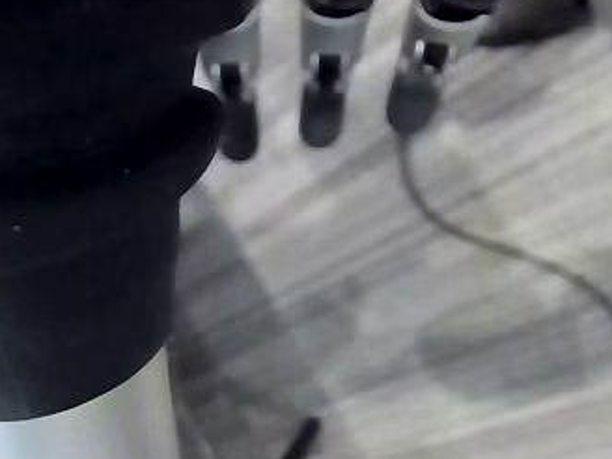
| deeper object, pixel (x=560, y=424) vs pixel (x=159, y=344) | pixel (x=560, y=424) |
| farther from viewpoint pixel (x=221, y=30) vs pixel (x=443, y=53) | pixel (x=443, y=53) |
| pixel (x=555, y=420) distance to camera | 639 millimetres |
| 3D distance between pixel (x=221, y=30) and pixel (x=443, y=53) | 89 millimetres |
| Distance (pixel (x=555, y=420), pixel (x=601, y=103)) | 345 millimetres |
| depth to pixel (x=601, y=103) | 530 millimetres |
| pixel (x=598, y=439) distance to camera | 628 millimetres |
